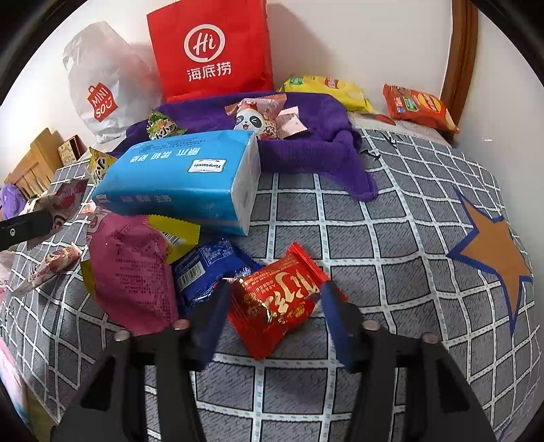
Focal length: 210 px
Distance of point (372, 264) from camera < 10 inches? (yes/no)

Yes.

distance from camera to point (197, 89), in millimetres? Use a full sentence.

Point (197, 89) has a depth from the camera of 331 millimetres.

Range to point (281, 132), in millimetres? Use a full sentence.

Measured from the camera, point (281, 132) is 252 millimetres away.

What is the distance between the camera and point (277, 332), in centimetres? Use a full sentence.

The estimated depth of point (277, 332) from the camera is 11 centimetres.

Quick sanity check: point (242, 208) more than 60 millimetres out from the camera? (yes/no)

Yes.

